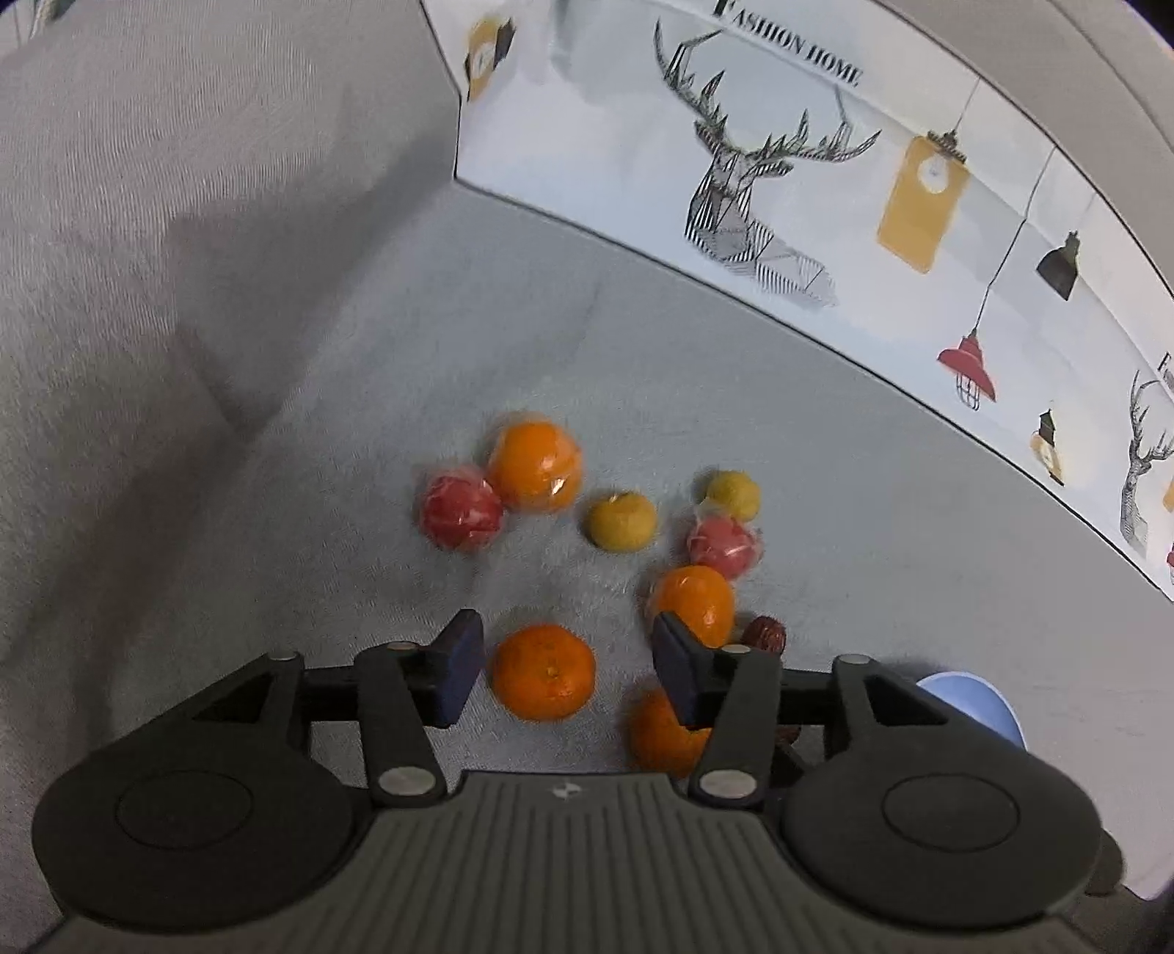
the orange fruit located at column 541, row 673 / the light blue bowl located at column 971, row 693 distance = 0.254m.
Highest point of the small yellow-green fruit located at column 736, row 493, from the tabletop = 0.017m.
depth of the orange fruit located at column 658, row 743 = 0.189m.
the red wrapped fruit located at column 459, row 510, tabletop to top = 0.025m.
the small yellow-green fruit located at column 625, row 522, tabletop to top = 0.019m.
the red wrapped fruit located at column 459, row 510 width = 0.033m.
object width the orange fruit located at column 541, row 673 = 0.037m.
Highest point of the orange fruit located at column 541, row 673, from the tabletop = 0.027m.
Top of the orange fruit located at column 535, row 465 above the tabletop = 0.033m.
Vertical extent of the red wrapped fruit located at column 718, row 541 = 0.022m.
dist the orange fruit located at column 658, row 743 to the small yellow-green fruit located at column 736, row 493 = 0.120m.
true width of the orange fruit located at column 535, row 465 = 0.037m.
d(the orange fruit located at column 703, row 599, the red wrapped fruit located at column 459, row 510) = 0.103m.
